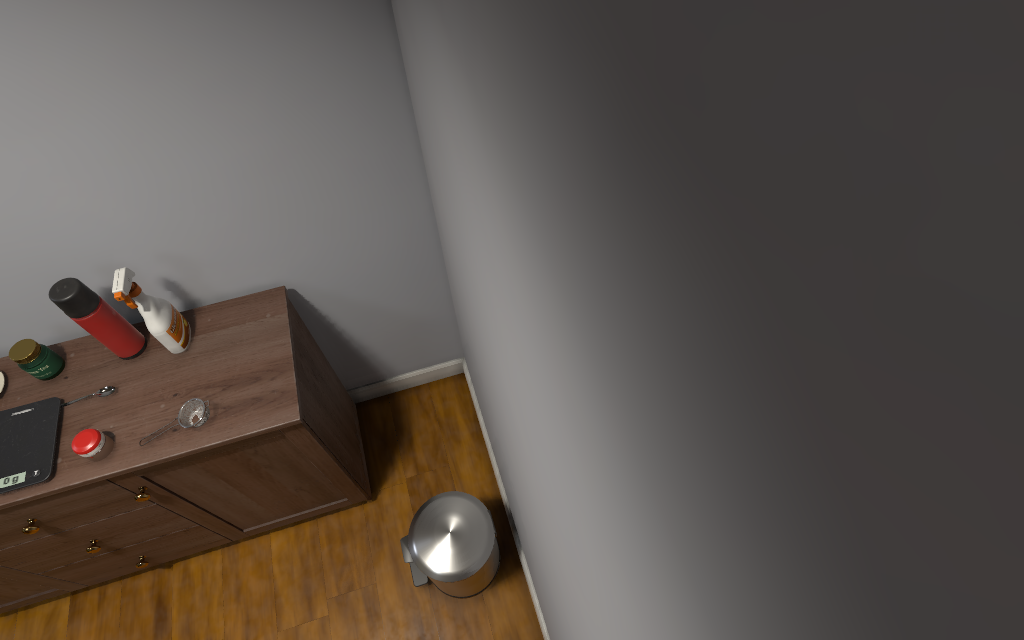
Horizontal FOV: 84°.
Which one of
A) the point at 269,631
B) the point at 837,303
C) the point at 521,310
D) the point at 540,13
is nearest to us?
the point at 837,303

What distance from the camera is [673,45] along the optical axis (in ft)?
0.550

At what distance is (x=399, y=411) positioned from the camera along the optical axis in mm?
2245

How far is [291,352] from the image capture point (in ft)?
4.841

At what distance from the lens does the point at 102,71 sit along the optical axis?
103.4 cm

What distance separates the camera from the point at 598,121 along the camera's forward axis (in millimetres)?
240

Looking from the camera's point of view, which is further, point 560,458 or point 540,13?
point 560,458

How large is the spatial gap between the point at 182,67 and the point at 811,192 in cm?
124.4

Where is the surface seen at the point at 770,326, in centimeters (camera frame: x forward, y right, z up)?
(15.8, 7.1, -0.2)

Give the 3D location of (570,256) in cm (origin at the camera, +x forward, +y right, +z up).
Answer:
(33.9, 3.5, 3.8)

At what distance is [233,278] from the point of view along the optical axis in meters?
1.543

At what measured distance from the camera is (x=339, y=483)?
1.800m

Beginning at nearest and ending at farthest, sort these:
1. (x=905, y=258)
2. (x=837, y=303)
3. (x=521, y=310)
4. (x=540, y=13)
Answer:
(x=905, y=258), (x=837, y=303), (x=540, y=13), (x=521, y=310)

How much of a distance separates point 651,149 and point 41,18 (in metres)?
1.191

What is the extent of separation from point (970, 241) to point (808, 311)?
0.047 meters

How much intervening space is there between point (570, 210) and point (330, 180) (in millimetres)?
1196

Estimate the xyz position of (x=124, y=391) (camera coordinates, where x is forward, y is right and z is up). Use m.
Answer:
(1.429, -0.966, -0.178)

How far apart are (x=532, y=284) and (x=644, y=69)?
0.295 metres

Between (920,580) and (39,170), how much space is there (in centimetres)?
149.6

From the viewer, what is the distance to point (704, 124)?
0.163m

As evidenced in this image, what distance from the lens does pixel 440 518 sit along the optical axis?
5.387 feet

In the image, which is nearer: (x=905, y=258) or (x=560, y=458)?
(x=905, y=258)

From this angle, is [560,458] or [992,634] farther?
[560,458]
